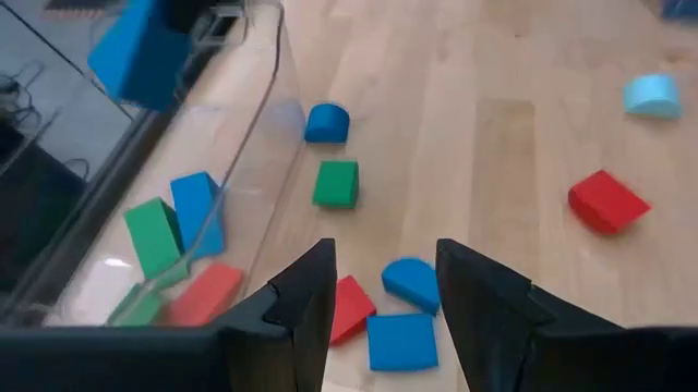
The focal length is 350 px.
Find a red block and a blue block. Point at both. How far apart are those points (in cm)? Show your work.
Red block: at (606, 206), depth: about 22.5 cm
Blue block: at (400, 332), depth: about 20.1 cm
Difference across the image: about 15.4 cm
Depth difference = 22.5 - 20.1 = 2.4 cm
Total distance = sqrt(difference across the image^2 + depth difference^2) = sqrt(15.4^2 + 2.4^2) = 15.6 cm
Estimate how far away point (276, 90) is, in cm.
25.4
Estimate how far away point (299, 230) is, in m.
0.273
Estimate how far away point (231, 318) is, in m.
0.060
